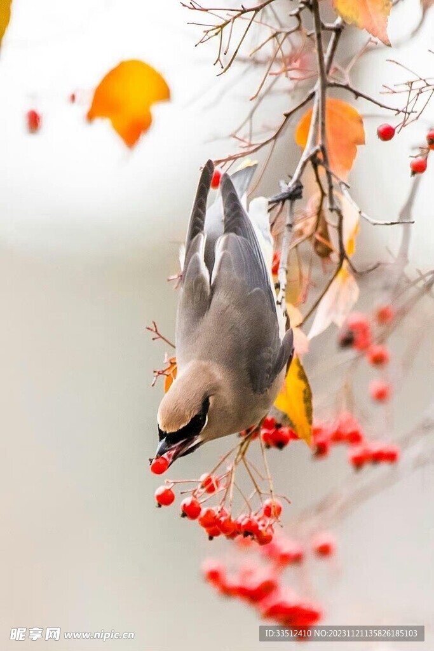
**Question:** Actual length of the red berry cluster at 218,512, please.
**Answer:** Around 6.5 centimetres.

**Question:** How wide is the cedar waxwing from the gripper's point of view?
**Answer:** Around 5.4 centimetres.

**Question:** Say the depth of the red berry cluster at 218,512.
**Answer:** Around 48.2 centimetres.

